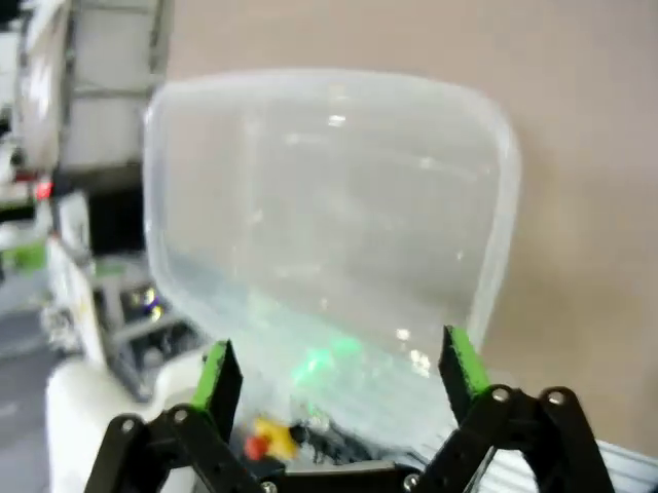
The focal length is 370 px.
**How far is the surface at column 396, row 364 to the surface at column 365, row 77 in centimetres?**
~24.8 cm

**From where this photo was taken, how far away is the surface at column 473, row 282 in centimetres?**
~26.3 cm

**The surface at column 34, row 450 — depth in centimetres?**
~232.3 cm

